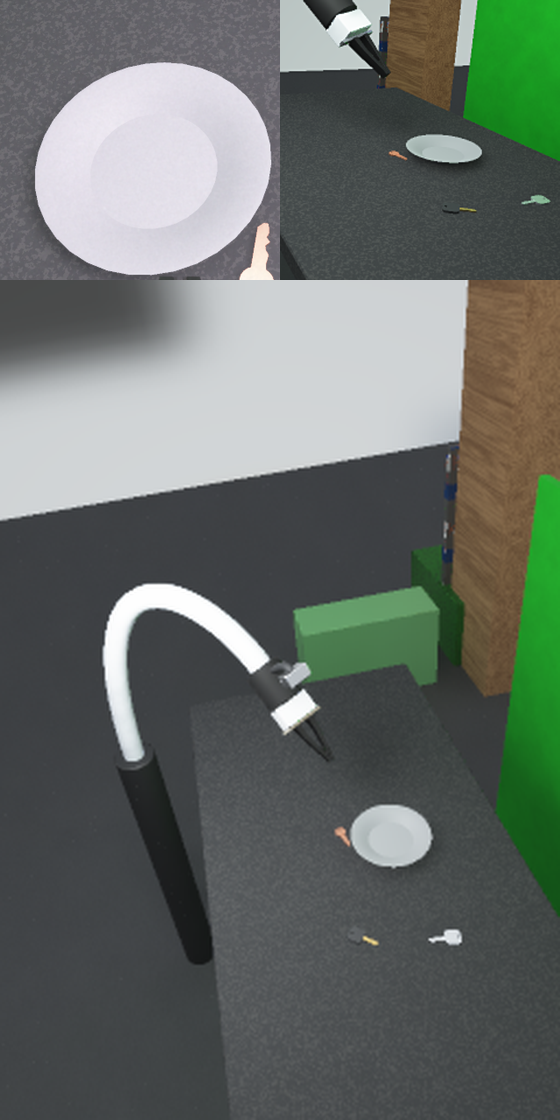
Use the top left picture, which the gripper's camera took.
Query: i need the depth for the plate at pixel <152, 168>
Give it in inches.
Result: 13.6 inches.
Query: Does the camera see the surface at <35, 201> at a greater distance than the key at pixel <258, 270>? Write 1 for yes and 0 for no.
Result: 1
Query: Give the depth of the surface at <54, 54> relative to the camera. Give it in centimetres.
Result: 41.5 centimetres.
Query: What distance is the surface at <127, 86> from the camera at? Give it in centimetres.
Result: 36.9 centimetres.
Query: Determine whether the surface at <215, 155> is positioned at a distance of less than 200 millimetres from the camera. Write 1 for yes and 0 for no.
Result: 0
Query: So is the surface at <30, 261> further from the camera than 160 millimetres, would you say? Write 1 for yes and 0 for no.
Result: 1
